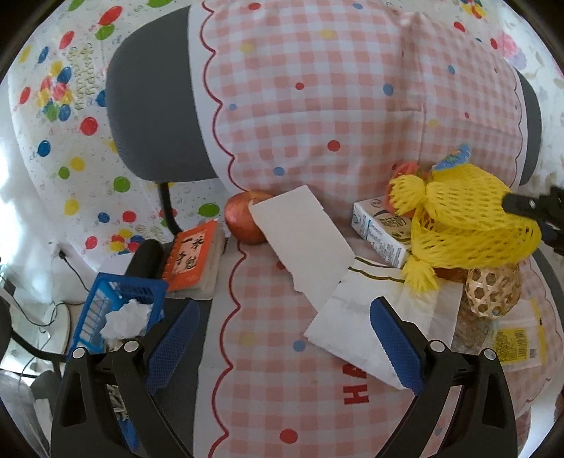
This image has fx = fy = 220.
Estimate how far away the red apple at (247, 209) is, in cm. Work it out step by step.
True span ≈ 7.1 cm
Edges: (242, 242), (250, 190)
Span in the image = sqrt((250 - 242)^2 + (242 - 190)^2) = 53 px
Distance = focal length * true span / span in the image = 220 * 7.1 / 53 = 29.5 cm
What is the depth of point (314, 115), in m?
0.21
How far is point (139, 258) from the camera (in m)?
0.25
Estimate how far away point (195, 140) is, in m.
0.24
